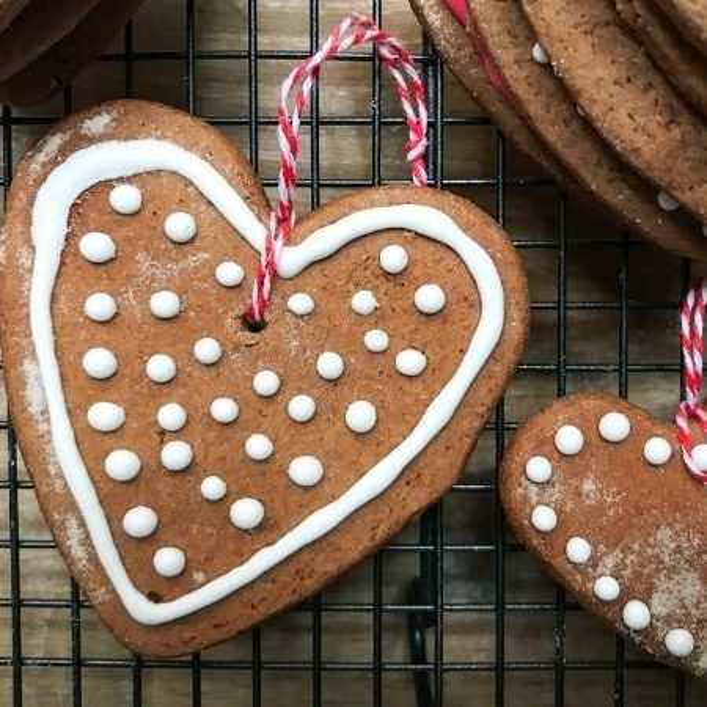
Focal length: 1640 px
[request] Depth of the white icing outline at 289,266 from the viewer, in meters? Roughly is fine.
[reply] Depth: 0.26 m.
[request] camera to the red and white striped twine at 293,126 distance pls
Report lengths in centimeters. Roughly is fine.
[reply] 27 cm, roughly.
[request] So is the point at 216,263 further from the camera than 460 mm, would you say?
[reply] No
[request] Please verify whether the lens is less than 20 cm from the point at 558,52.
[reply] No
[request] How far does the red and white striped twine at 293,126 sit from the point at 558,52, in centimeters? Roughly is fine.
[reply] Best guess: 5 cm.
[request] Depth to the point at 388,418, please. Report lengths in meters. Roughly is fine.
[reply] Approximately 0.26 m.
